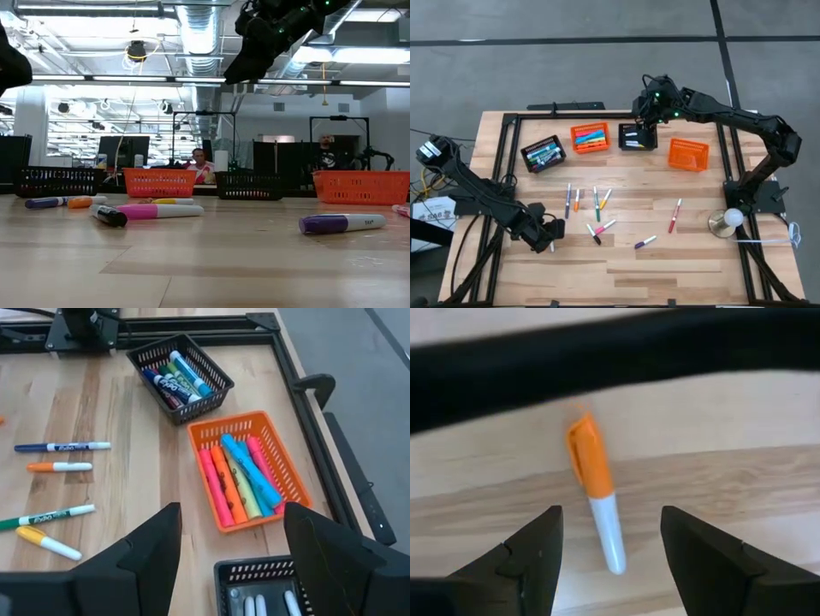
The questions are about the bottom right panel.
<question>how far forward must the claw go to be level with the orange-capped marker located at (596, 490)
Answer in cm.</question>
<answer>about 2.1 centimetres</answer>
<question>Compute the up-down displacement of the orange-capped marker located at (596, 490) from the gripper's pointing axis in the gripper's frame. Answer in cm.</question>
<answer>up 0.4 centimetres</answer>
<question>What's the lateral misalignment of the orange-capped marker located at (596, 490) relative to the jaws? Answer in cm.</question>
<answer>left 0.7 centimetres</answer>
